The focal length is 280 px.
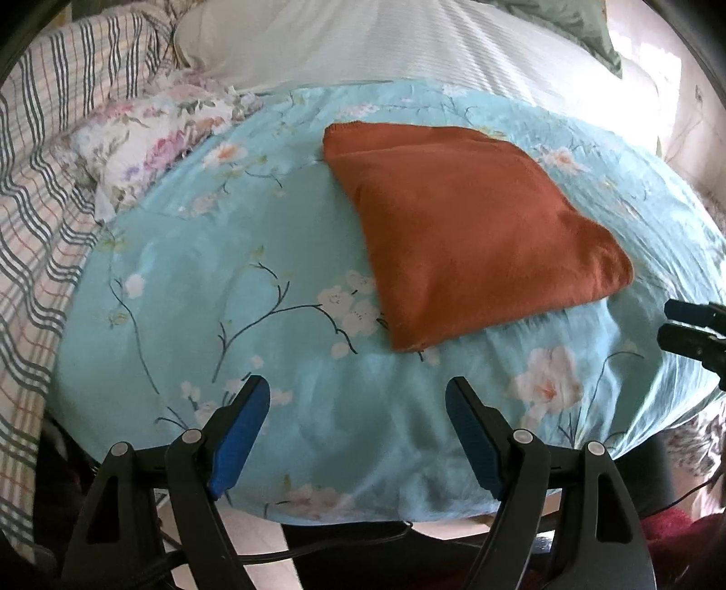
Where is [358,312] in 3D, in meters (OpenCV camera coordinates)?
(0.001, 0.005, 0.188)

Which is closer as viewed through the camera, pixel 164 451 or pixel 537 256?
pixel 164 451

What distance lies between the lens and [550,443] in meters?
0.13

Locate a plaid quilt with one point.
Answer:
(41, 191)

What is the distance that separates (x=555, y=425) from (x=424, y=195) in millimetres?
194

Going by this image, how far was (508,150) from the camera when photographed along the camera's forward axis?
10.34 inches

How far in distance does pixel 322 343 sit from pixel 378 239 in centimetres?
8.0

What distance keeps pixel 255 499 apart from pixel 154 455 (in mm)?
99

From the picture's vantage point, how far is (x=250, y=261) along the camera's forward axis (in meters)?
0.23

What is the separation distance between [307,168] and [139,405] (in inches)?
12.54

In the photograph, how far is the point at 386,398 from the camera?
154 mm

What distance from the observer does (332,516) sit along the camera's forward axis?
128 millimetres

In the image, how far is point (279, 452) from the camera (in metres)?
0.14

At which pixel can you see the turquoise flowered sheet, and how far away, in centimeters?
[204,253], 24.1 centimeters

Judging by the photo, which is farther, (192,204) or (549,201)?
(192,204)

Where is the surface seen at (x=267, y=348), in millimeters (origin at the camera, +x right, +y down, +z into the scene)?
(-59, 29, 176)

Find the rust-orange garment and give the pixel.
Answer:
[467, 231]

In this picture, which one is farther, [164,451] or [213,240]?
[213,240]

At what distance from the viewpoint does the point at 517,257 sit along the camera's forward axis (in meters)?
0.18

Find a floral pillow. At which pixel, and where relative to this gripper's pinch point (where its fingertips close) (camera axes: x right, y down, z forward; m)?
(150, 140), offset (-0.373, -0.329, 0.203)

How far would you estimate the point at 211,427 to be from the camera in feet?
0.24
